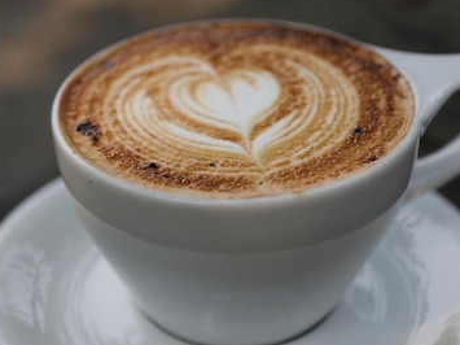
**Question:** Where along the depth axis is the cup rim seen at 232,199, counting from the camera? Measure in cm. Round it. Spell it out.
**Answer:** forty-one centimetres

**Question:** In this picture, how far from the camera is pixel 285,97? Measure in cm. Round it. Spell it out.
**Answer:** forty-six centimetres

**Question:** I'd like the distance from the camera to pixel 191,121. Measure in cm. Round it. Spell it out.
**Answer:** forty-six centimetres

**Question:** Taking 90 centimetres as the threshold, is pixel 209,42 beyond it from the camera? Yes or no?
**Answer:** no

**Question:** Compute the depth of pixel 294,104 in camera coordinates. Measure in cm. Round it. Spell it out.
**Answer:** forty-six centimetres

